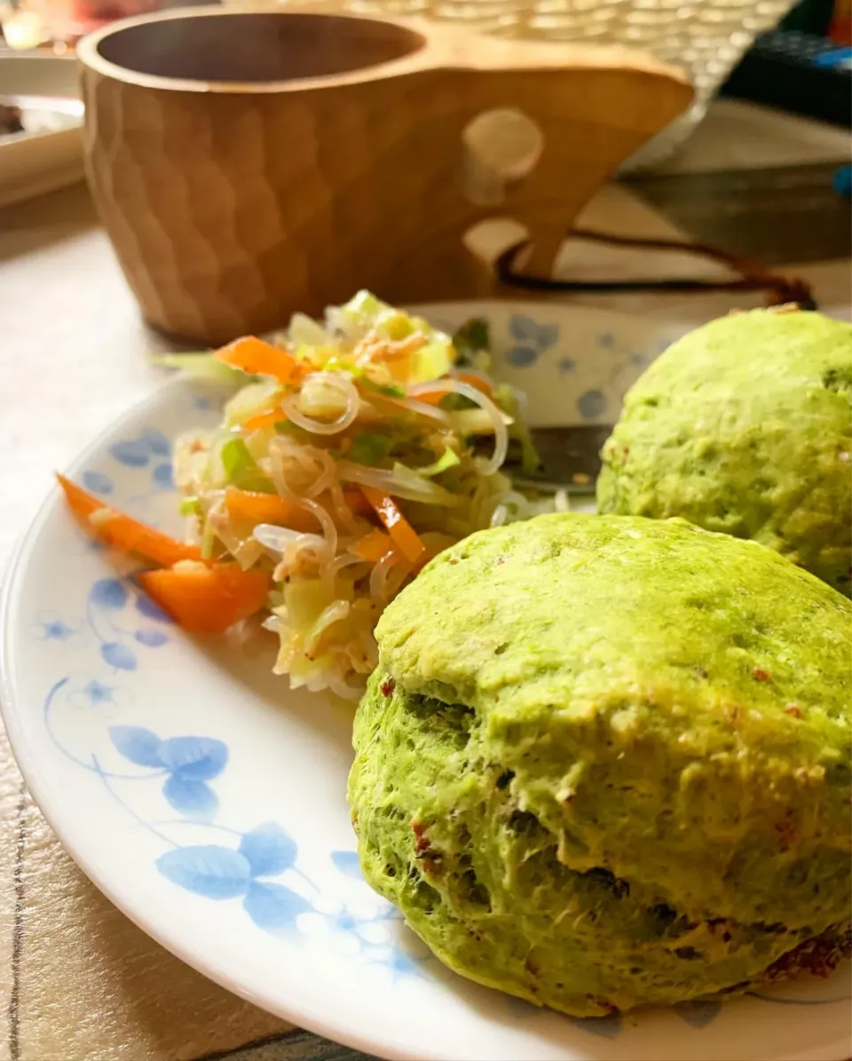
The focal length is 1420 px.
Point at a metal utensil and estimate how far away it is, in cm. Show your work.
Position in the image: (563, 458)
Edges: (511, 479), (611, 431)
Size in pixels = √((611 − 511)² + (479 − 431)²) = 111 px
True size ≈ 2.5 cm
Depth = focal length × true size / size in pixels = 1420 × 2.5 / 111 = 32.0 cm
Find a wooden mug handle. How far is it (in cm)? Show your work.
Position in the image: (564, 114)
Edges: (428, 47), (631, 153)
Size in pixels = √((631 − 428)² + (153 − 47)²) = 229 px
True size ≈ 5.6 cm
Depth = focal length × true size / size in pixels = 1420 × 5.6 / 229 = 34.7 cm
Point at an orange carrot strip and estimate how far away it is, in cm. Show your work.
Position in the image: (125, 528)
Edges: (56, 478), (200, 559)
Size in pixels = √((200 − 56)² + (559 − 478)²) = 165 px
True size ≈ 3.3 cm
Depth = focal length × true size / size in pixels = 1420 × 3.3 / 165 = 28.4 cm
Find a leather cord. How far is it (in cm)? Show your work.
Position in the image: (737, 263)
Edges: (494, 263), (809, 286)
Size in pixels = √((809 − 494)² + (286 − 263)²) = 316 px
True size ≈ 8.6 cm
Depth = focal length × true size / size in pixels = 1420 × 8.6 / 316 = 38.6 cm
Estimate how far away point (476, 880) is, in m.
0.21
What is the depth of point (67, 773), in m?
0.24
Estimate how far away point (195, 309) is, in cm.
35.3
